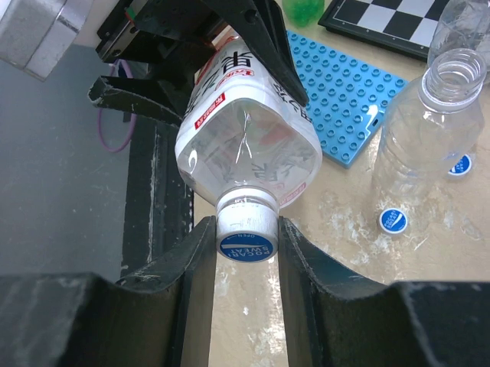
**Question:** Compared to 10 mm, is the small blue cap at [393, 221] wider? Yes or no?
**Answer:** Yes.

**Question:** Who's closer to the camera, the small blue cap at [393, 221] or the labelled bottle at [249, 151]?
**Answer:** The labelled bottle.

